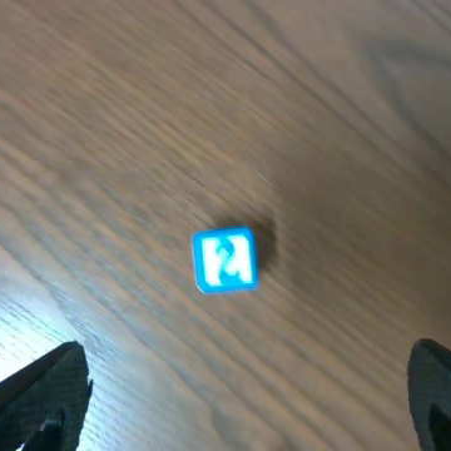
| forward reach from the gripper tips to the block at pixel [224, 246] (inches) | 4 |
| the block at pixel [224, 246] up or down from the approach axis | down |
